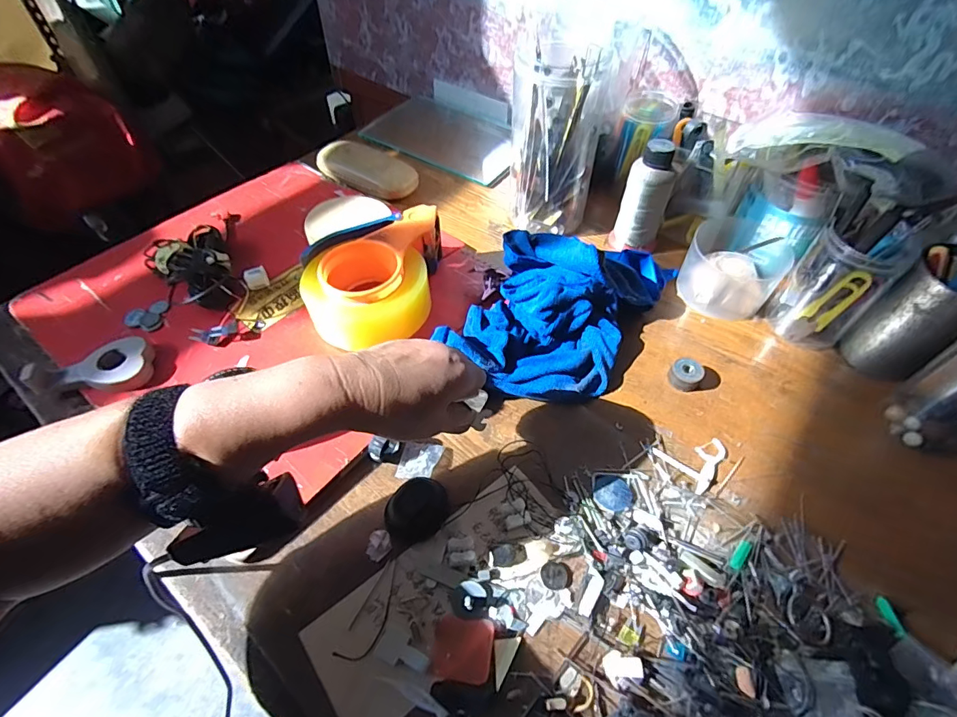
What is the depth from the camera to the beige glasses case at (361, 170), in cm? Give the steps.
Edges: (319, 150), (416, 188)
Physical size across the view ≈ 14.2 cm
Size in pixels = √((416 - 319)² + (188 - 150)²) = 104 px
Focal length ≈ 460 px
Distance from the camera = focal length · physical size / size in pixels = 460 · 14.2 / 104 = 62.8 cm
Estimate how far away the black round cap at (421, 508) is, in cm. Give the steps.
Edges: (414, 477), (413, 545)
Physical size across the view ≈ 5.2 cm
Size in pixels = √((414 - 413)² + (545 - 477)²) = 68 px
Distance from the camera = focal length · physical size / size in pixels = 460 · 5.2 / 68 = 35.2 cm
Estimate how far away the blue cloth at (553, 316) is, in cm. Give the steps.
Edges: (589, 243), (499, 395)
Physical size across the view ≈ 17.6 cm
Size in pixels = √((589 - 499)² + (395 - 243)²) = 177 px
Distance from the camera = focal length · physical size / size in pixels = 460 · 17.6 / 177 = 45.7 cm
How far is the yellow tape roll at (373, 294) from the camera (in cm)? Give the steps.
Edges: (300, 294), (431, 294)
Physical size across the view ≈ 12.9 cm
Size in pixels = 431 - 300 = 131 px
Distance from the camera = focal length · physical size / size in pixels = 460 · 12.9 / 131 = 45.3 cm
